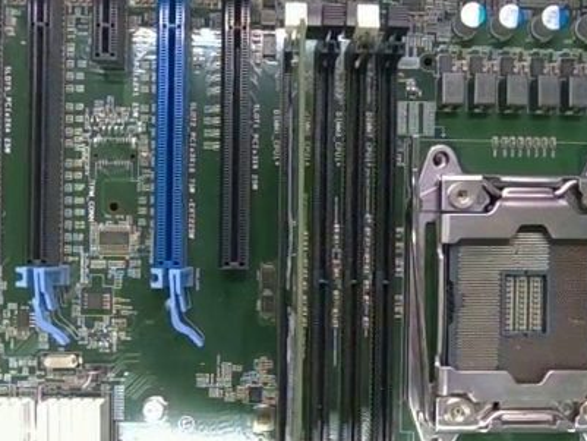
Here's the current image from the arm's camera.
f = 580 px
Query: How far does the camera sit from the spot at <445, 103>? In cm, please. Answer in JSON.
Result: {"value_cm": 19.3}
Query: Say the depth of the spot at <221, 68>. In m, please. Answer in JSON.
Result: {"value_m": 0.192}
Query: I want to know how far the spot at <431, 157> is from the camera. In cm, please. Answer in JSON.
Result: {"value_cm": 19.4}
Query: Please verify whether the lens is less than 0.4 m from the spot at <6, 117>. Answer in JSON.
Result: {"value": true}
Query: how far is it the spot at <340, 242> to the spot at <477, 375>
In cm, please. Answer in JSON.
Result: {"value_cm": 6.2}
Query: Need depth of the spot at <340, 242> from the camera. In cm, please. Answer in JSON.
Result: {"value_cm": 19.1}
